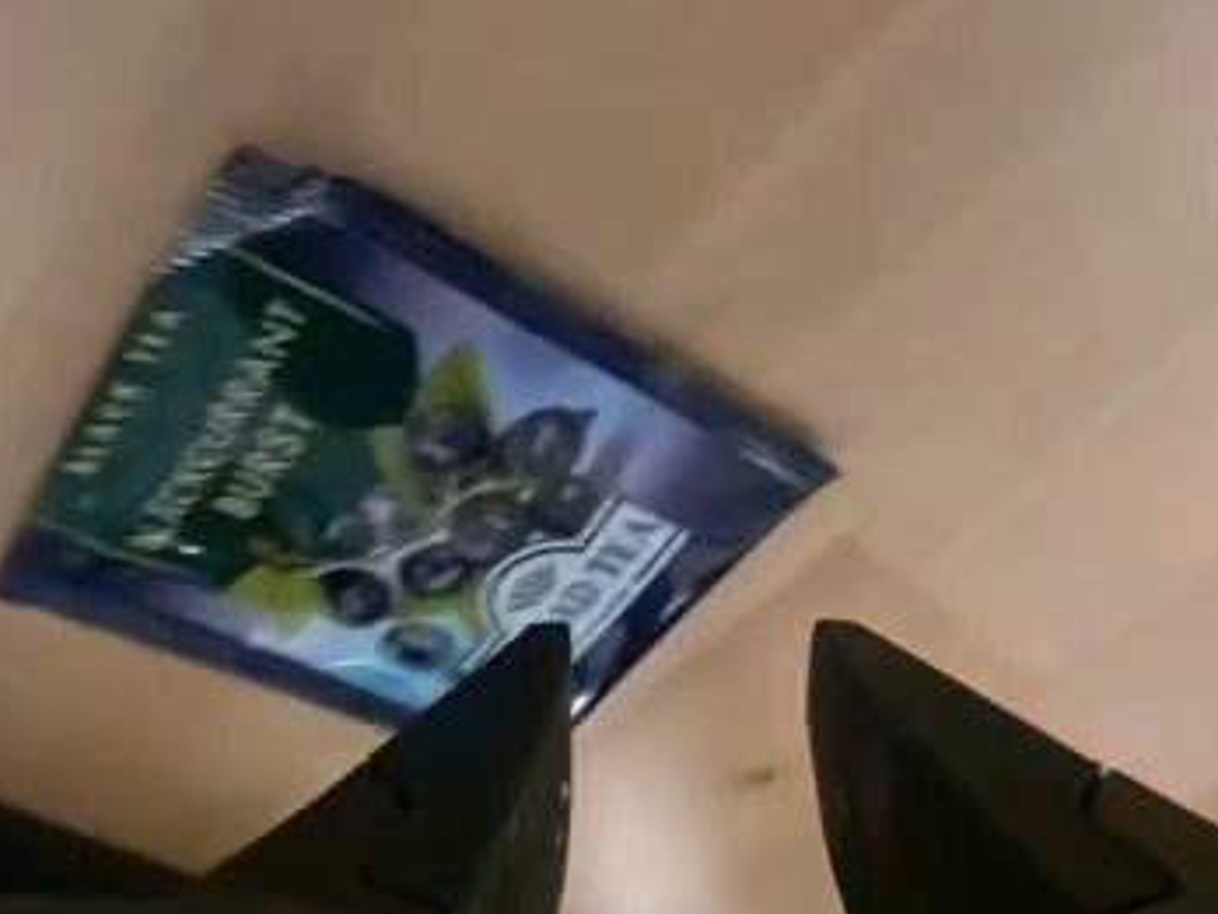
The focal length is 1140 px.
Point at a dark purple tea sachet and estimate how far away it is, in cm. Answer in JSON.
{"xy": [390, 471], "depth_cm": 12.8}
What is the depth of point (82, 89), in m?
0.102
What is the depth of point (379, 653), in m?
0.145
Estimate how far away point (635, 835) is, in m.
0.178
